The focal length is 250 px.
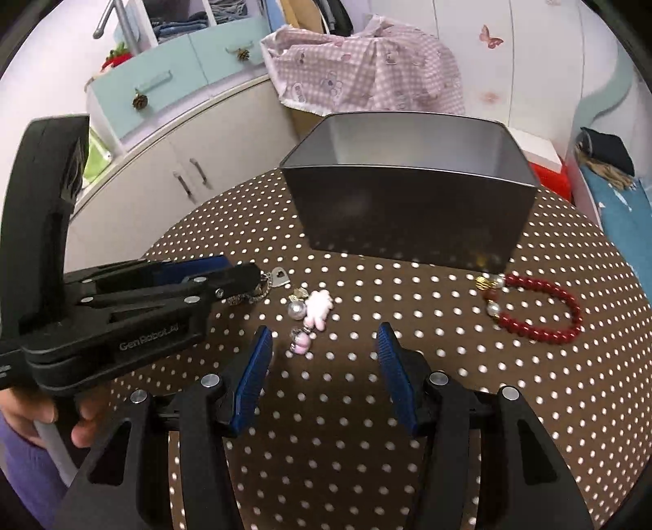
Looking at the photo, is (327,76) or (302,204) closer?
(302,204)

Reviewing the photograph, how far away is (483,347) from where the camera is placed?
112 millimetres

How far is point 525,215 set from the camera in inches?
3.81

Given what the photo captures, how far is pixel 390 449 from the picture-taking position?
95 millimetres

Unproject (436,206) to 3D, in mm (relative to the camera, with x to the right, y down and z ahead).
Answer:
(59, -34, 118)

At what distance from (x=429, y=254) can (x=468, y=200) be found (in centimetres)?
4.7

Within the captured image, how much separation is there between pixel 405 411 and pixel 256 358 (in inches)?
2.33

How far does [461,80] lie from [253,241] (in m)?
1.42

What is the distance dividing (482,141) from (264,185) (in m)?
0.22

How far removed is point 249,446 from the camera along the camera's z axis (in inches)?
4.24

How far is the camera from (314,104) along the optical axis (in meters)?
0.74

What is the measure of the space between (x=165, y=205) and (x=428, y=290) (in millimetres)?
777

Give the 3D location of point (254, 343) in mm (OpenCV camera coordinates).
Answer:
(-28, 30, 101)

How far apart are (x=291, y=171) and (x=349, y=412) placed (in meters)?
0.13

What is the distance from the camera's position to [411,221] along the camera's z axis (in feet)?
0.43

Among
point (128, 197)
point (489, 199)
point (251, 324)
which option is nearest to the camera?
point (489, 199)

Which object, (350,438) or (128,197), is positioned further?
(128,197)

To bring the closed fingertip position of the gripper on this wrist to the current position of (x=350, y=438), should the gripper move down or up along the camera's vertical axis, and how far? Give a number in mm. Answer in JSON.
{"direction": "down", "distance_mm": 45}

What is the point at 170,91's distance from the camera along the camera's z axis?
1.845ft

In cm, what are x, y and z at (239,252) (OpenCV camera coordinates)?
(-6.9, -1.6, 20.3)

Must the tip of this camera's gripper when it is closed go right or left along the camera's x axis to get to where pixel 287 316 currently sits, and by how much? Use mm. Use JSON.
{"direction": "left", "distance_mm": 23}

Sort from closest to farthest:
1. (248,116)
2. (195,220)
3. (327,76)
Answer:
(195,220), (327,76), (248,116)

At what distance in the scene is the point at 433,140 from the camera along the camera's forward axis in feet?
0.40

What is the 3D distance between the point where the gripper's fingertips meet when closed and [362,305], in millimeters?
34

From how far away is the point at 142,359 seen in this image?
69 millimetres

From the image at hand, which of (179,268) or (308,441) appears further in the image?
(179,268)

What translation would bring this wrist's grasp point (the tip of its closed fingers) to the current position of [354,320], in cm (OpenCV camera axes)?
(1.8, -0.8, 1.4)
